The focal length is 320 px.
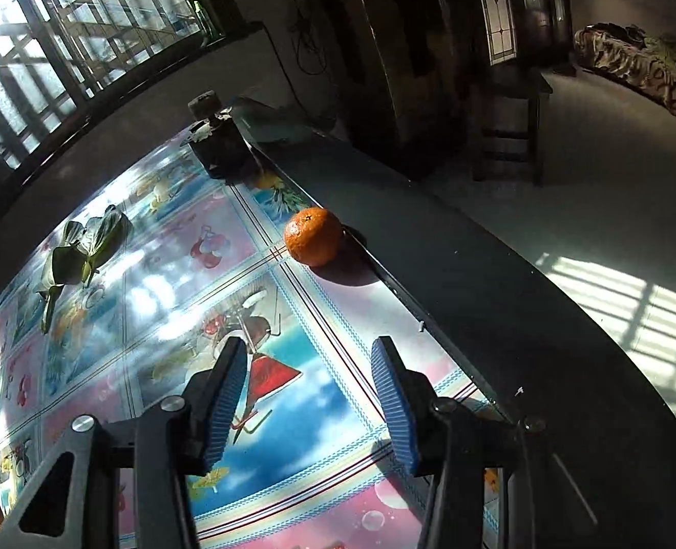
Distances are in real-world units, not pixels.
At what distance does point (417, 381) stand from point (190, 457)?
68 millimetres

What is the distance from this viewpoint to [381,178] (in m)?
0.233

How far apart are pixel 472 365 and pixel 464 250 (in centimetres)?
7.1

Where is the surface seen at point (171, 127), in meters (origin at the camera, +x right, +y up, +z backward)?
(-0.646, 0.583, -1.017)

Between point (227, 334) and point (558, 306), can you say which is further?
point (227, 334)

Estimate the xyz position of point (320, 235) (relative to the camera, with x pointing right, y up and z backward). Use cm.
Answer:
(-1.0, 2.3, -18.6)

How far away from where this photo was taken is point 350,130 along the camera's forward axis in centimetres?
144.4

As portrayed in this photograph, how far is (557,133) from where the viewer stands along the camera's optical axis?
1.344 meters

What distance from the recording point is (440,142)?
1370 millimetres

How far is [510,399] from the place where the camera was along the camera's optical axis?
116mm

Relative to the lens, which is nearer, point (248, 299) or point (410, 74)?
point (248, 299)

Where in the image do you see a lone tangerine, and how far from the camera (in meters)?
(314,237), 0.186 meters

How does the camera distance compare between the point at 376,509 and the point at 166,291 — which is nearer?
the point at 376,509

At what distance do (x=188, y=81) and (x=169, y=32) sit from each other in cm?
26.9

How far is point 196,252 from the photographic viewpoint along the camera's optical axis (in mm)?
253

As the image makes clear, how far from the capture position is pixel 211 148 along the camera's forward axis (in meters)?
0.299

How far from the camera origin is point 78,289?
0.936 ft

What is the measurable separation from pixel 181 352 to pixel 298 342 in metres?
0.086
